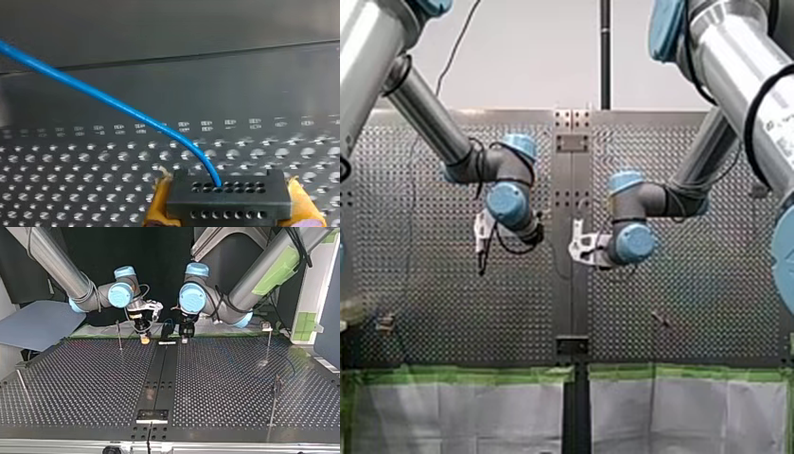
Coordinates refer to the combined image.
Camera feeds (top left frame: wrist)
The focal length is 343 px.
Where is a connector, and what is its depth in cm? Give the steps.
Pixel: (228, 193)
Endpoints: (167, 198), (289, 198)
Size in the image = 289 - 167 = 122 px
Physical size ≈ 4.1 cm
Depth = focal length * physical size / size in the image = 343 * 4.1 / 122 = 11.5 cm
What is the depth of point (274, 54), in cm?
25.3
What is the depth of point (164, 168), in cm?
29.9
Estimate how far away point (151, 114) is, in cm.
29.0
